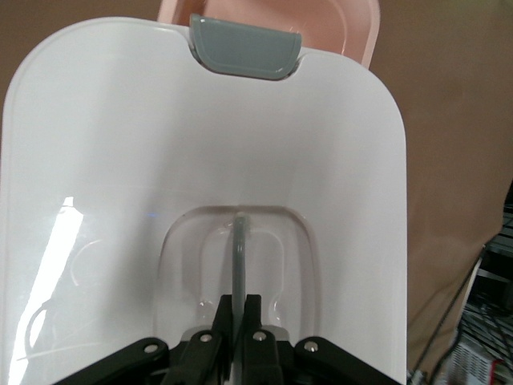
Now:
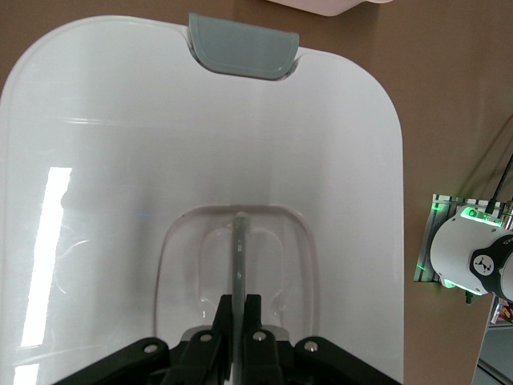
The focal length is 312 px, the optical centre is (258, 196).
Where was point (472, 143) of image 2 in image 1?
hidden
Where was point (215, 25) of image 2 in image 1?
moved
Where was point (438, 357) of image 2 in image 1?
out of view
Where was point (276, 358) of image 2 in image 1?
on the gripper
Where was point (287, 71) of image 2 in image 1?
moved
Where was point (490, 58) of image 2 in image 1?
[420, 239]
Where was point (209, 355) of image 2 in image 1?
on the gripper
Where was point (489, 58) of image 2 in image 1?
[419, 238]
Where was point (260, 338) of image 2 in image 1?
on the gripper
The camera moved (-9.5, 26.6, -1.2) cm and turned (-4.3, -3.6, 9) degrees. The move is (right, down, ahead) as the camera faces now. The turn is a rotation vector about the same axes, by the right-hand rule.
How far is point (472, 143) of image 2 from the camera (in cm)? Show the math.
Same point in image 1: hidden, so can't triangulate
Depth by eye ≈ 65.5 cm
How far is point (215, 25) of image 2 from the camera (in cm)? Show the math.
Same point in image 1: it moved, so can't triangulate
Depth by eye ≈ 17.9 cm
